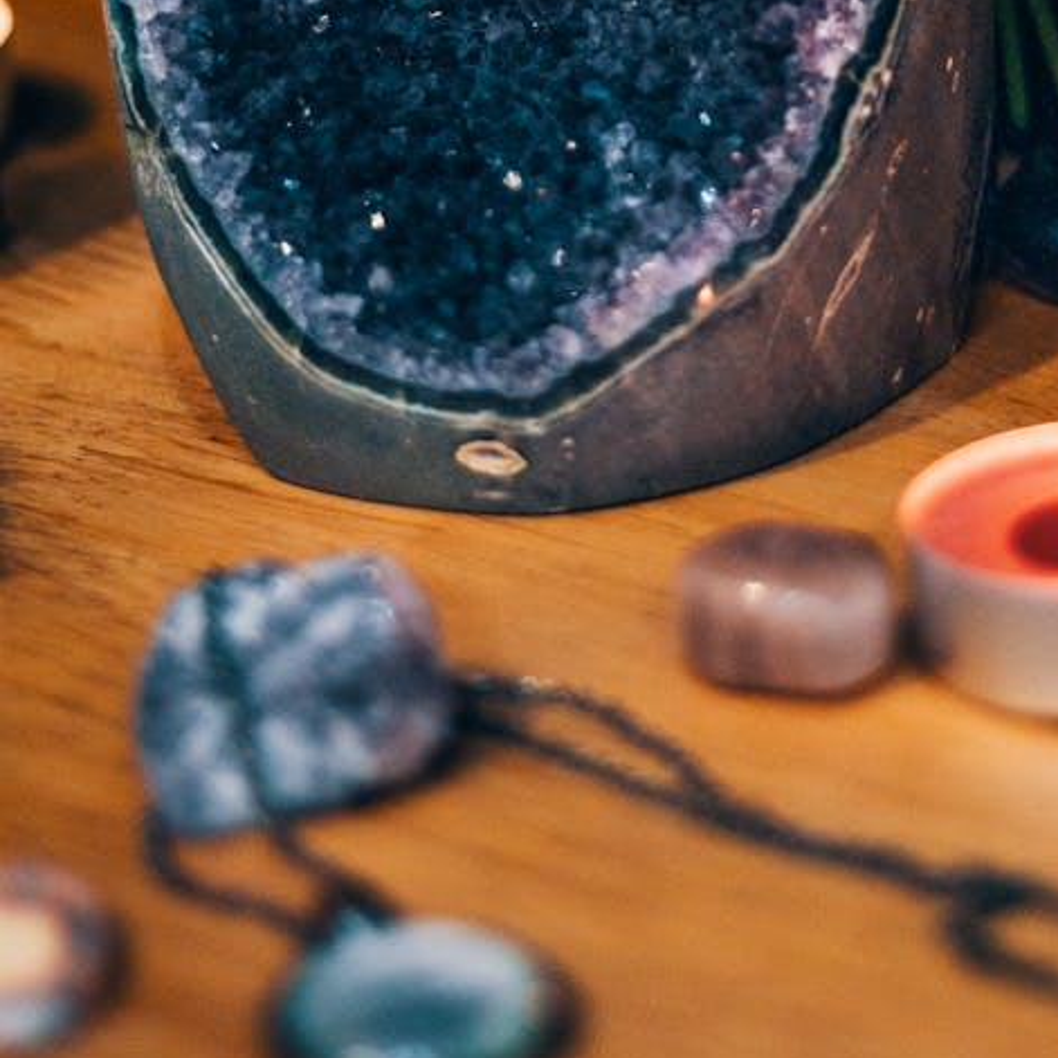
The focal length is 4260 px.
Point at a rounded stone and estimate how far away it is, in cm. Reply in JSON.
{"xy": [421, 1011], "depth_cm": 38.2}
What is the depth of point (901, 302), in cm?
48.7
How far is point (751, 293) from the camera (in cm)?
46.3
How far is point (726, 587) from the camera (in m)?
0.430
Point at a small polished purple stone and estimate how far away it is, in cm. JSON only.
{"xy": [789, 609], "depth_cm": 42.8}
